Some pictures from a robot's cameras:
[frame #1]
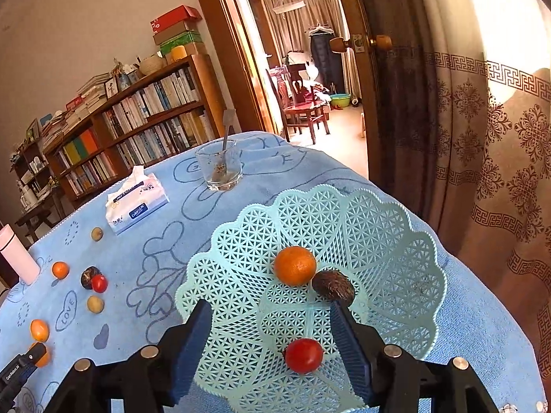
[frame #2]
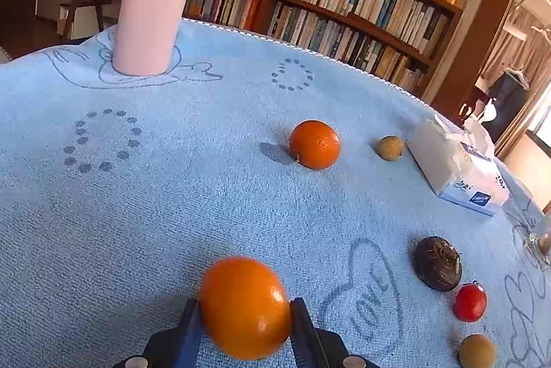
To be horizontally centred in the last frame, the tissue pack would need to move left.
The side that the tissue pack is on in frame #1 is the left.
